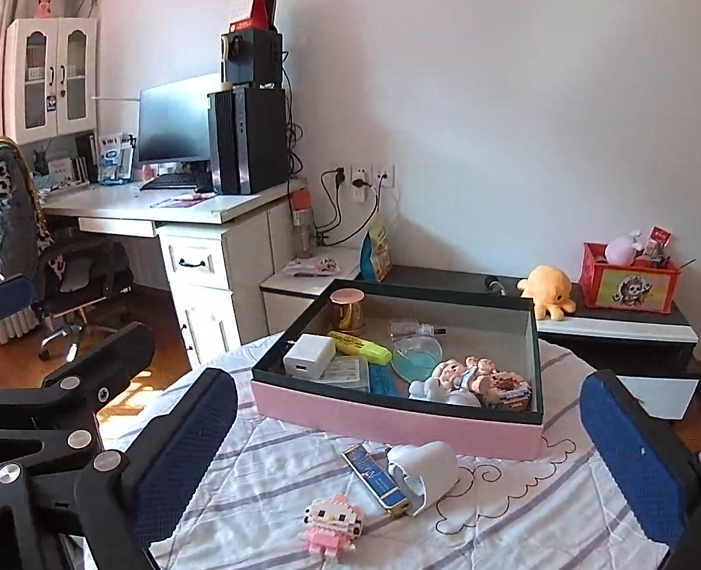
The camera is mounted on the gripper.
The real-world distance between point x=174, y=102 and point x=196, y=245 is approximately 0.76 m.
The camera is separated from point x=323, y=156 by 1.55 m.
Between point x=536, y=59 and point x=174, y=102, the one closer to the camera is point x=536, y=59.
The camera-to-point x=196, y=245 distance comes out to 1.24 m.
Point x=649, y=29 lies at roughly 0.93 m from the camera.
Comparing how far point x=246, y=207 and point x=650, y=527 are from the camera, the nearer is point x=650, y=527.
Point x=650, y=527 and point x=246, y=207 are 1.31 m apart.
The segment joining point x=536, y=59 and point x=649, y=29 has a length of 0.46 m.
